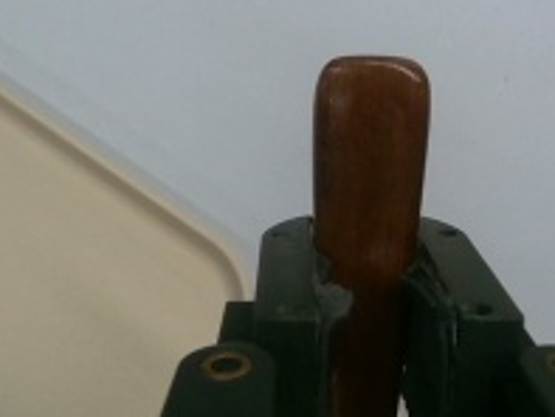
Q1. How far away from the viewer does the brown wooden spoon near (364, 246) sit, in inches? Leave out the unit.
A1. 3.5

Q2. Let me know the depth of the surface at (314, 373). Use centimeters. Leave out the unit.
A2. 7.6

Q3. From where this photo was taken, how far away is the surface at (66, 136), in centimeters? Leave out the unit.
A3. 25.9

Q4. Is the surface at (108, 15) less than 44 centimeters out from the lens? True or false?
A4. True

